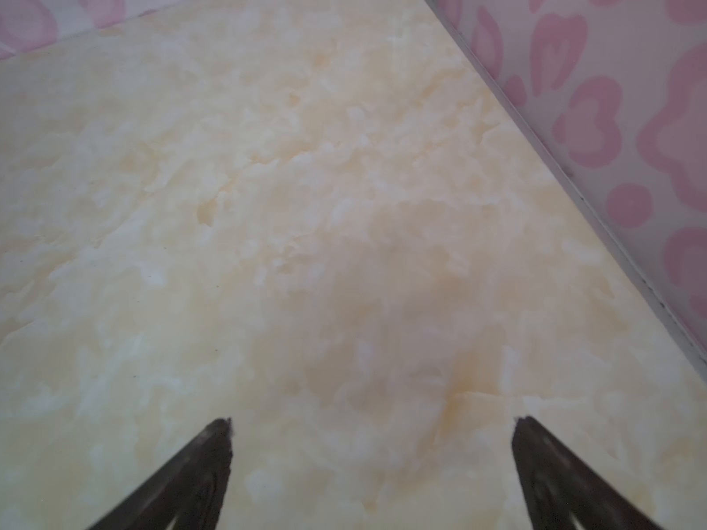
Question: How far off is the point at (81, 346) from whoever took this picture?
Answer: Roughly 19.2 centimetres

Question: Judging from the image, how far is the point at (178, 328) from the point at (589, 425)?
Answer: Roughly 24.1 centimetres

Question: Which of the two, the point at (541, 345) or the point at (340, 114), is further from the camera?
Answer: The point at (340, 114)

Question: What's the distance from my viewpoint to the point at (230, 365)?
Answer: Roughly 18.1 centimetres

